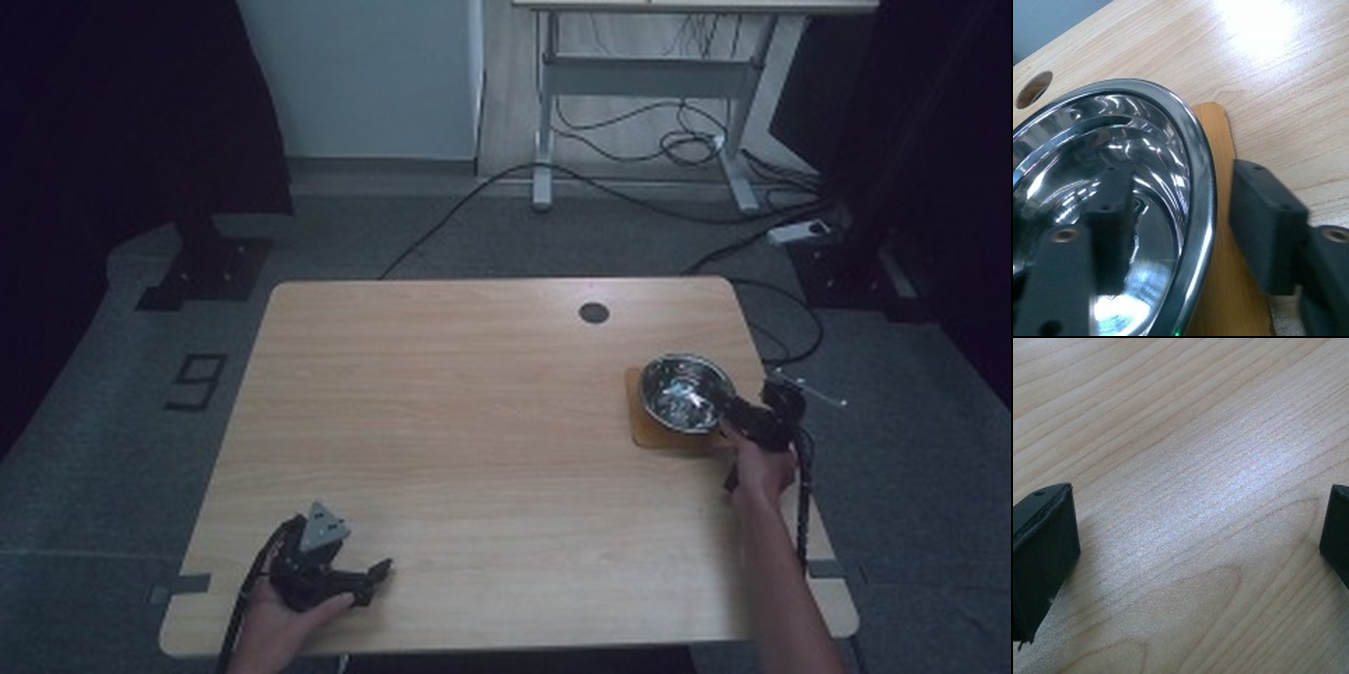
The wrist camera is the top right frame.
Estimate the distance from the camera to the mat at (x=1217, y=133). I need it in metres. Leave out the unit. 0.154
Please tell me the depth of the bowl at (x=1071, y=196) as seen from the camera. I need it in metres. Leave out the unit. 0.169
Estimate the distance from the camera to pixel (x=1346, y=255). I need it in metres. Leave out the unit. 0.065
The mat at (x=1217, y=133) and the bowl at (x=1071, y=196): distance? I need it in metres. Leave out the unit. 0.089
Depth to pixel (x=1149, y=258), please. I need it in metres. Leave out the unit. 0.116
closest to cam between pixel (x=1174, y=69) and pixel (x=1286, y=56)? pixel (x=1286, y=56)
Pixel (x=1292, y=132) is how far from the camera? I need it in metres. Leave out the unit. 0.138
